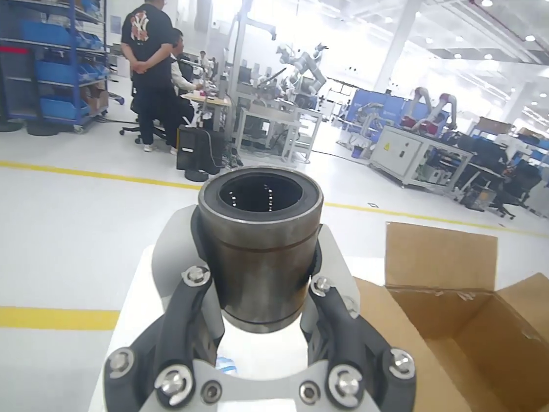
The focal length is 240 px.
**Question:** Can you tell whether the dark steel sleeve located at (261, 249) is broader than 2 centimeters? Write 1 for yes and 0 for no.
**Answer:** 1

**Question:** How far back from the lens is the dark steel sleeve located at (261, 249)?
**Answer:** Around 8.8 centimeters.

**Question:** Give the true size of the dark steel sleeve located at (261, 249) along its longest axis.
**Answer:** Around 8.0 centimeters.

